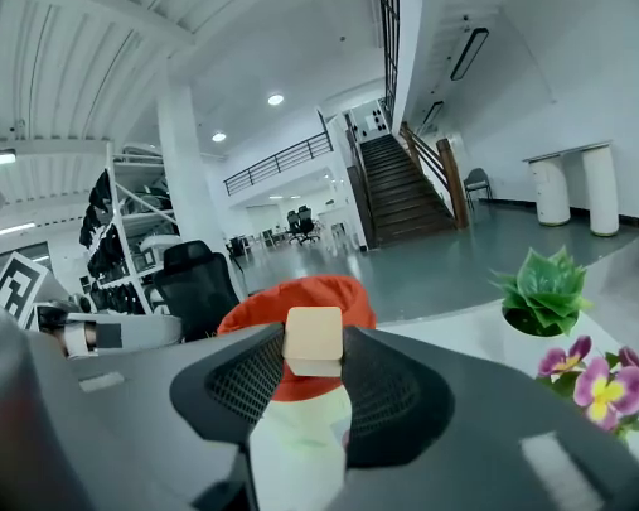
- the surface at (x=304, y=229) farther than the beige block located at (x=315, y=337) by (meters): 4.94
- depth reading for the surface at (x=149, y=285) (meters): 1.27
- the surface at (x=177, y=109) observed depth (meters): 1.13
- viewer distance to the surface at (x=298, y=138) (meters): 5.26
